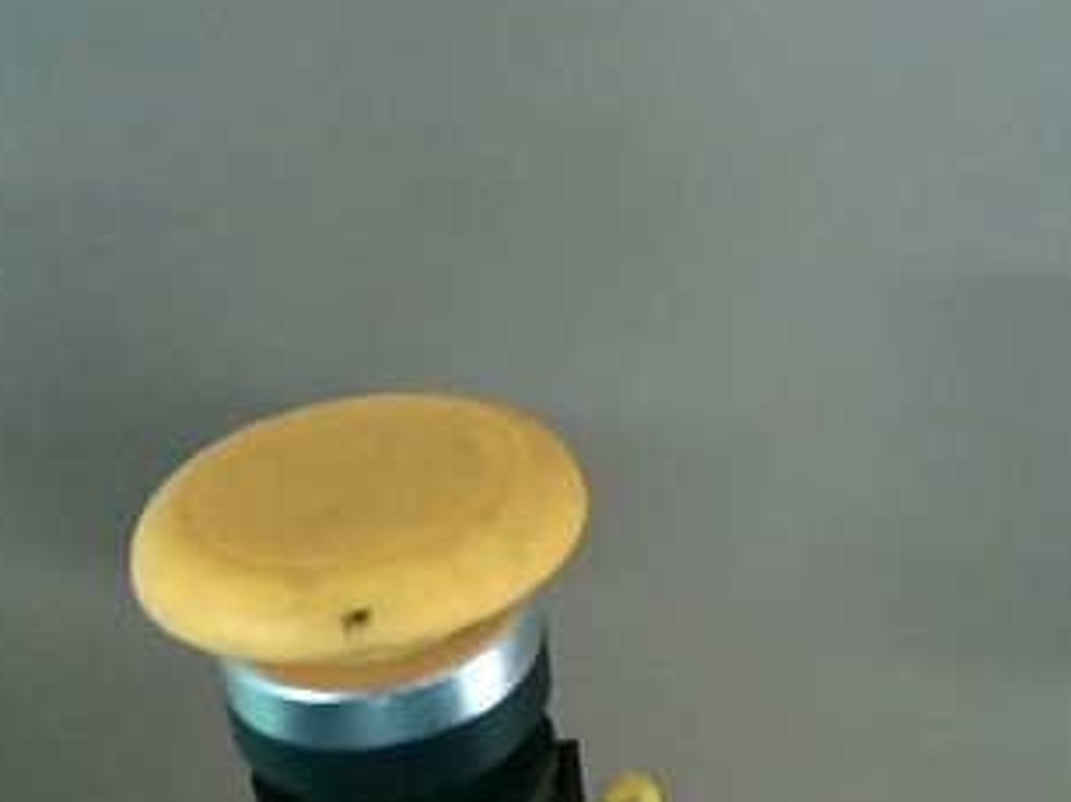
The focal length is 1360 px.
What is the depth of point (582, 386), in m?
0.282
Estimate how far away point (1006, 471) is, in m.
0.277
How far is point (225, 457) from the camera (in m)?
0.127
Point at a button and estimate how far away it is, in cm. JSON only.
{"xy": [369, 646], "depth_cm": 10.8}
